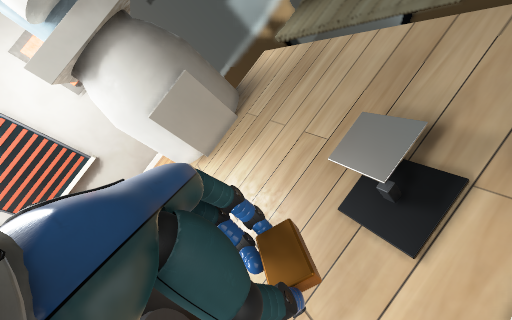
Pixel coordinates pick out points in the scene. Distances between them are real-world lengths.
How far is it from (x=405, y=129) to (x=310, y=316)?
374mm

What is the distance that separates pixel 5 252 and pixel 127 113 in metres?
1.006

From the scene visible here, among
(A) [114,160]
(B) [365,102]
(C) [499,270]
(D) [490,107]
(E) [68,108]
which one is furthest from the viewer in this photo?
(A) [114,160]

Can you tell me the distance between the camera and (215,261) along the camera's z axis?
81 millimetres

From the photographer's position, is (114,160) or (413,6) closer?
(413,6)

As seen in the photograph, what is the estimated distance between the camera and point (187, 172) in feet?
0.391

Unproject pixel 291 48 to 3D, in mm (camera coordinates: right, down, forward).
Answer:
(168, -528, 1045)

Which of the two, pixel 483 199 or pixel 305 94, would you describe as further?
pixel 305 94

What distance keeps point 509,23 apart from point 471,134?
26.2 cm

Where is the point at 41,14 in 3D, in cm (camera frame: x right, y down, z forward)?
(-72.4, -49.1, 74.6)

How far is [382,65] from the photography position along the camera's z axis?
0.597 m

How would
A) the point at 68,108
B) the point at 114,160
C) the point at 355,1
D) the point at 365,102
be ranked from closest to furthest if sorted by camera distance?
the point at 365,102, the point at 355,1, the point at 68,108, the point at 114,160

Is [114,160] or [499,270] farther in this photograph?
[114,160]

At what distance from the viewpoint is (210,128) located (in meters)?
0.995

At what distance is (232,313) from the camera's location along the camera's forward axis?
0.276 ft

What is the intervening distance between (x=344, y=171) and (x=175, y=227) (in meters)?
0.482

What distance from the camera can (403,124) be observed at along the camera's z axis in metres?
0.400

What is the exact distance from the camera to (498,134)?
0.351 metres

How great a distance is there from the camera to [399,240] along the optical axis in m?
0.356

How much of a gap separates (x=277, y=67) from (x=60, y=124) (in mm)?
3933

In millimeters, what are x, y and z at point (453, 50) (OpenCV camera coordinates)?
(429, -238, 480)

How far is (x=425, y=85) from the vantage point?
1.576 ft

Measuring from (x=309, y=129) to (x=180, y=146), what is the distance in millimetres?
639
